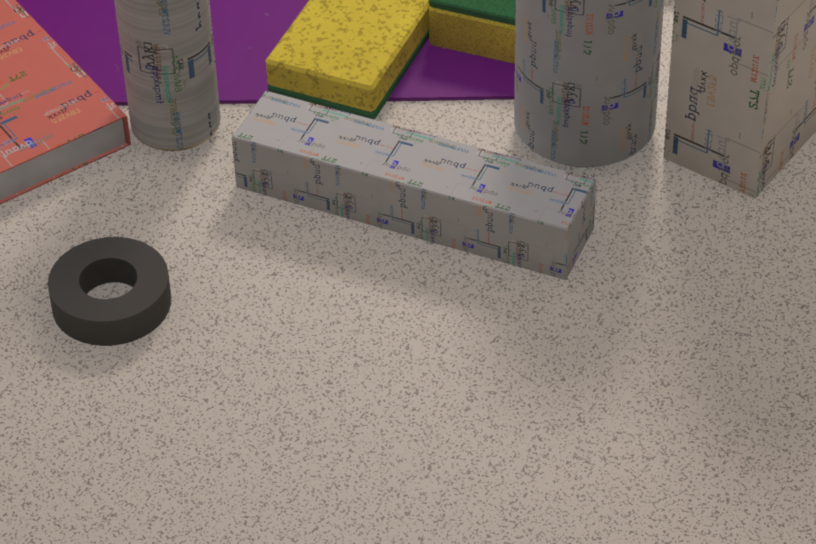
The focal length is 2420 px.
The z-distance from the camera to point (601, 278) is 1.34 m.
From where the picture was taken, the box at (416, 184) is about 1.34 m away.
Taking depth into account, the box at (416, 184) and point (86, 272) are 0.19 m apart.
